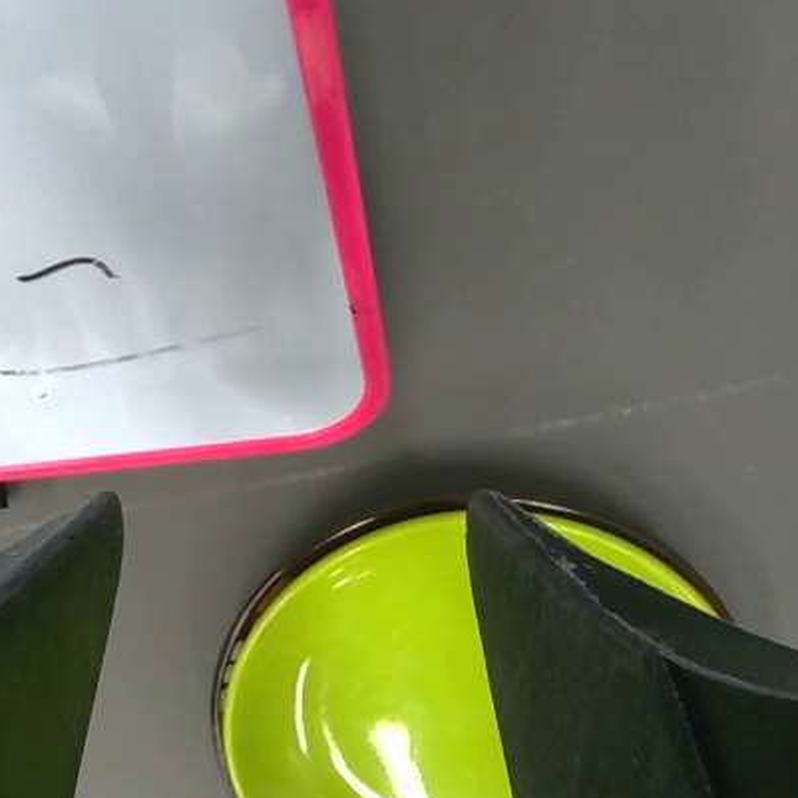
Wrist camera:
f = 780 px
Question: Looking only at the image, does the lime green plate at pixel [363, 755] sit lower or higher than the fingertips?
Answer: In the image, the lime green plate at pixel [363, 755] appears lower than the fingertips.

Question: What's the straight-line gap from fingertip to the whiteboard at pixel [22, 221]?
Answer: Distance is 71 millimeters.

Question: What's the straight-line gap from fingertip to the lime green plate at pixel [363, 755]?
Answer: Distance is 134 millimeters.

